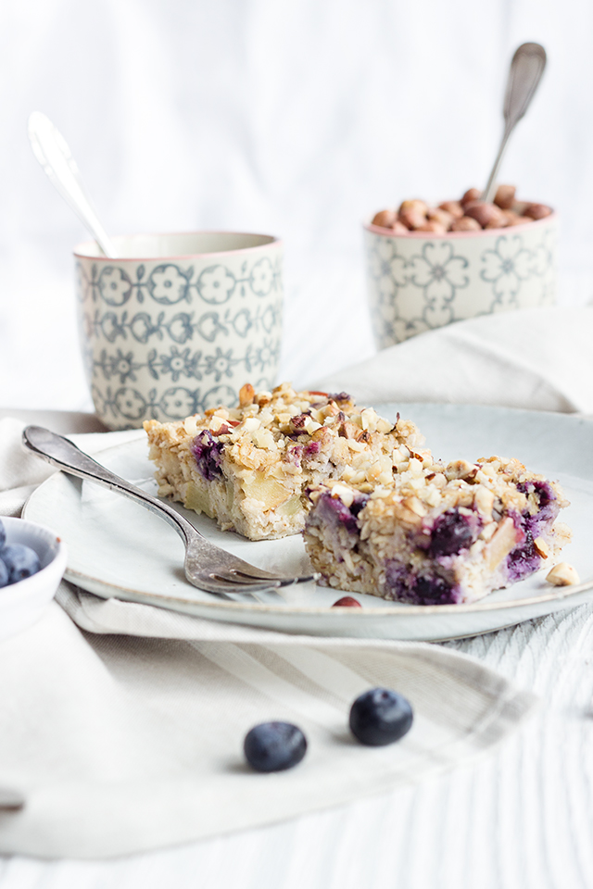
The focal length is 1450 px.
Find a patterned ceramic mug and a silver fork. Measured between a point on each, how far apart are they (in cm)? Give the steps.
Patterned ceramic mug: pixel (178, 322), depth ≈ 58.1 cm
Silver fork: pixel (197, 548), depth ≈ 46.0 cm
Difference in the image plane ≈ 8.3 cm
Depth difference = 58.1 - 46.0 = 12.1 cm
Total distance = √(difference in the image plane² + depth difference²) = √(8.3² + 12.1²) = 14.7 cm
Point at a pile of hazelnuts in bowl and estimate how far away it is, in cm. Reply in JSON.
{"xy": [462, 213], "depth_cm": 66.6}
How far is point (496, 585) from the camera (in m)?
0.443
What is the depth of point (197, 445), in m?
0.507
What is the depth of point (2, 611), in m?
0.407
